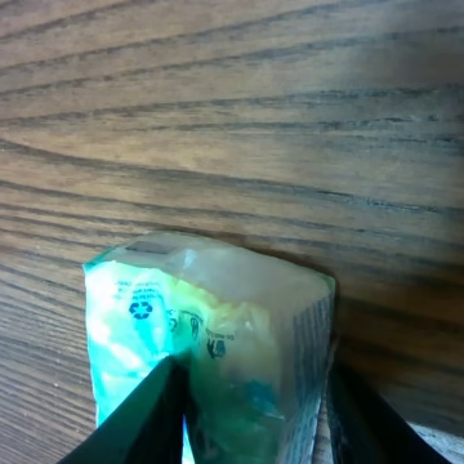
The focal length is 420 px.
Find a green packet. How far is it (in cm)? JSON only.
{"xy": [208, 303], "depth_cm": 8.0}
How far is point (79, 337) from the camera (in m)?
0.132
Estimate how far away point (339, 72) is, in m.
0.080
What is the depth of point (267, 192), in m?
0.092
